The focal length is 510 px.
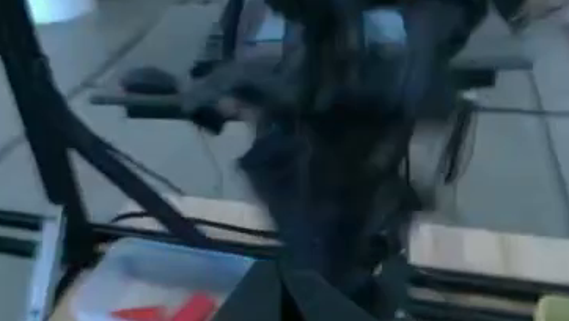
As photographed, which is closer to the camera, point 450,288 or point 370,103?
point 370,103

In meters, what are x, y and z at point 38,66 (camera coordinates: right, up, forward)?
(-0.276, 0.105, 0.545)

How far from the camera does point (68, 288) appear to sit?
61.0 centimetres

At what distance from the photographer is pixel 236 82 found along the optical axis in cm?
27.1

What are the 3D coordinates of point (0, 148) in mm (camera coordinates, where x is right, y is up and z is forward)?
(-1439, 64, 2419)

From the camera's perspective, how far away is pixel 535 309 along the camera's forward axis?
602 mm

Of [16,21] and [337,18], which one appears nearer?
[337,18]

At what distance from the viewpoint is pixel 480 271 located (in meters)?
0.659

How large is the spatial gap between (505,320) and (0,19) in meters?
0.635

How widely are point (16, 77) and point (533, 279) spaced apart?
0.655 meters

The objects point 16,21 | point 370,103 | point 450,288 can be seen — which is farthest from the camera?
point 450,288

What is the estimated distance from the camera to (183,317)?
55.5 centimetres

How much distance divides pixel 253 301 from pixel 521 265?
671 mm

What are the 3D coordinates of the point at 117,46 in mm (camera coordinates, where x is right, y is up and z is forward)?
(-1146, 776, 3396)

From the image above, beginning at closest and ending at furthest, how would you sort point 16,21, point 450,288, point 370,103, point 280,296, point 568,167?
1. point 280,296
2. point 370,103
3. point 16,21
4. point 450,288
5. point 568,167

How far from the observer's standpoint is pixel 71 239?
622mm

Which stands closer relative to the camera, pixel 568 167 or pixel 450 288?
pixel 450 288

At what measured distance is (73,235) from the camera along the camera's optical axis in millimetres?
622

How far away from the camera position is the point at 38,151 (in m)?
0.575

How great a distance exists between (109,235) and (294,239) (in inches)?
15.93

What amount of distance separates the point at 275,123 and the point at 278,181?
0.035 m

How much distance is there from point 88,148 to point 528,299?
0.544m

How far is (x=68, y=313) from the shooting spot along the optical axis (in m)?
0.579
